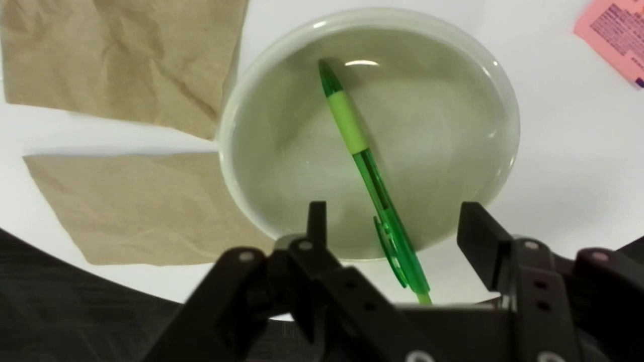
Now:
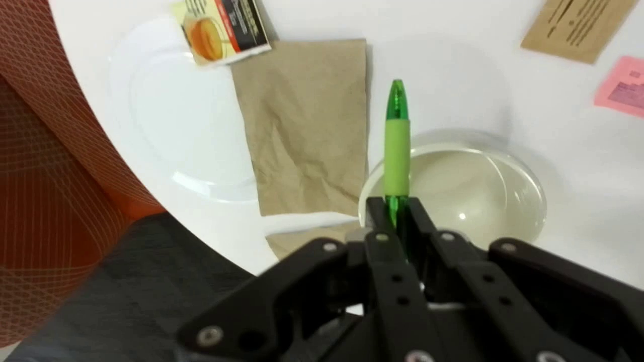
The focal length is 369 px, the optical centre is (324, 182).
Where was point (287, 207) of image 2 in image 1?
[71, 98]
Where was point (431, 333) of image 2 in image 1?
on the gripper
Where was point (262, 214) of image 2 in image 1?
[11, 99]
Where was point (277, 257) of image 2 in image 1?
[49, 201]
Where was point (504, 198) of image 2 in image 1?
[424, 149]
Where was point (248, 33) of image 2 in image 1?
out of view
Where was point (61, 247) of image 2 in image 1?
out of view
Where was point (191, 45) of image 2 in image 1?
out of view
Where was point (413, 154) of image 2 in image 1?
[331, 22]
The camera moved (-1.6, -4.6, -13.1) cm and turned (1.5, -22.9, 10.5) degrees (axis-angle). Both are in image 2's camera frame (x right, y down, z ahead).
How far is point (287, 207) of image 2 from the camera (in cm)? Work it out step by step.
In image 1: (71, 98)
Lens distortion: small
Without the rotation = (71, 98) rotated by (-1.5, 22.9, -10.5) degrees = (241, 148)
Shift in y = 148 − 207 = -59 px
Pixels from centre = 148 − 182 = -34 px
Depth = (focal length × move down − pixels from centre × move ahead) ÷ shift = (369 × (-4.6) − (-34) × (-13.1)) ÷ (-59) = (-1697.4 − 445.4) ÷ (-59) = -2142.8 ÷ (-59) = 36.3 cm
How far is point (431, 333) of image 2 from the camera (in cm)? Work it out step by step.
In image 1: it moves with the camera, so can't triangulate
Estimated depth ≈ 7.6 cm
